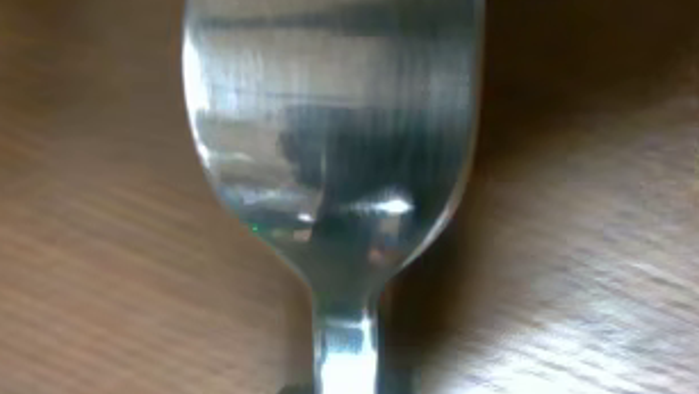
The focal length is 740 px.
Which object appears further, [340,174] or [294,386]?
[294,386]

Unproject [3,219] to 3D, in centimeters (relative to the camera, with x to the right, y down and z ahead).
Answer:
(-4.6, 0.3, 9.8)

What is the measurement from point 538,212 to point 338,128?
0.027 metres

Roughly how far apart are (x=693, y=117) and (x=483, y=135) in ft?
0.073

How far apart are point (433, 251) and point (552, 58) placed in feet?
0.088

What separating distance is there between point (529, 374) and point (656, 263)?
2.1 centimetres

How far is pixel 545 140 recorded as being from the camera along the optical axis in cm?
8.3

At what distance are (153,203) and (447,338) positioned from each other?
41 millimetres

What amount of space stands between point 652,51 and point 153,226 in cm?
6.3

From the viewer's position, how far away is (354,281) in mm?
85

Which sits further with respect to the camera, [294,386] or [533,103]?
[294,386]

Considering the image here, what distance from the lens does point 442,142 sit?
0.077 metres

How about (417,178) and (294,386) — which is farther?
(294,386)

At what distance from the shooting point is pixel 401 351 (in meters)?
0.097

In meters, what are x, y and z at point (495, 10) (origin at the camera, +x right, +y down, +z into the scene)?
(0.015, -0.020, 0.077)

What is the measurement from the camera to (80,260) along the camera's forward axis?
0.323ft

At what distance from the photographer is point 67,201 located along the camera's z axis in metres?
0.095

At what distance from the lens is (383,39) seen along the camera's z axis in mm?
74

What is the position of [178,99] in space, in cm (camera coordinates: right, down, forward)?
(-2.0, -1.2, 8.7)

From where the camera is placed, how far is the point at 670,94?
0.079 meters

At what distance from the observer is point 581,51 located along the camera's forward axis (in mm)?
78
